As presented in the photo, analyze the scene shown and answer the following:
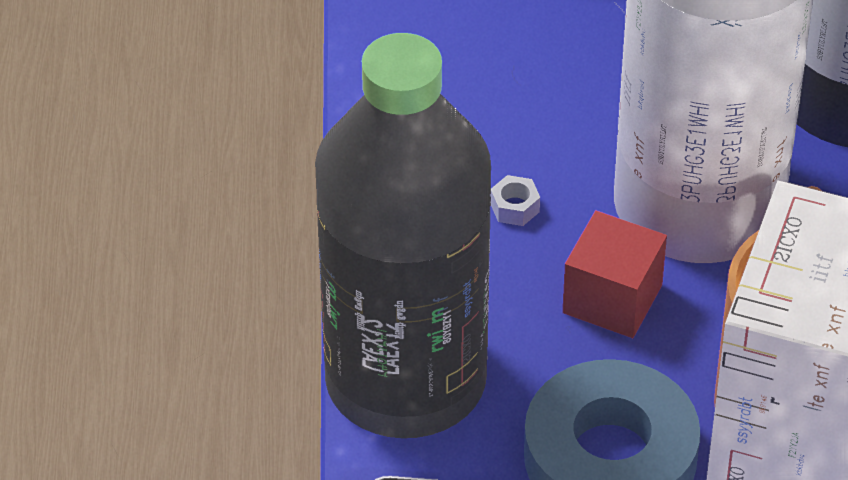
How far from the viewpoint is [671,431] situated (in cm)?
120.7

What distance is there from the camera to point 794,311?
1.01m

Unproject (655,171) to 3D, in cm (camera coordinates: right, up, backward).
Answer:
(9.8, 2.9, -125.6)

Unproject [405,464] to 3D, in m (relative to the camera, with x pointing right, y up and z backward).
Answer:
(-0.008, -0.093, -1.220)

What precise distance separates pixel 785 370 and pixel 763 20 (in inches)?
8.25

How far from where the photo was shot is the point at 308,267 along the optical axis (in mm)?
2223

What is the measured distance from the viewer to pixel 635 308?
1.25 meters

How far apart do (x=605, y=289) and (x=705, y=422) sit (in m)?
0.07

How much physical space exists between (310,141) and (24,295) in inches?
10.25

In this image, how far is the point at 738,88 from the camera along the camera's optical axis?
1.21 meters

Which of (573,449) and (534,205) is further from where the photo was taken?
(534,205)

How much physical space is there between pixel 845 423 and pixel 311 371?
3.792ft

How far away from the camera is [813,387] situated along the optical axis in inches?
40.09

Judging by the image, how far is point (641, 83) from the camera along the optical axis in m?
1.23

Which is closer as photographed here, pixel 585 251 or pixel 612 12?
pixel 585 251

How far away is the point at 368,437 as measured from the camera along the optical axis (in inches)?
48.39

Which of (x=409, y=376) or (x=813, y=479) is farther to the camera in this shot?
(x=409, y=376)
